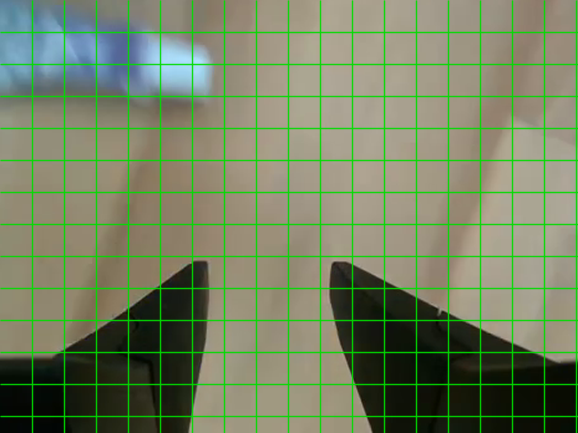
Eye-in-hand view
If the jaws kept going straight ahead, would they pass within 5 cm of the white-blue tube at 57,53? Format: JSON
{"value": false}
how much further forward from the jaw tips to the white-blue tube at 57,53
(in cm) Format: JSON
{"value_cm": 4.2}
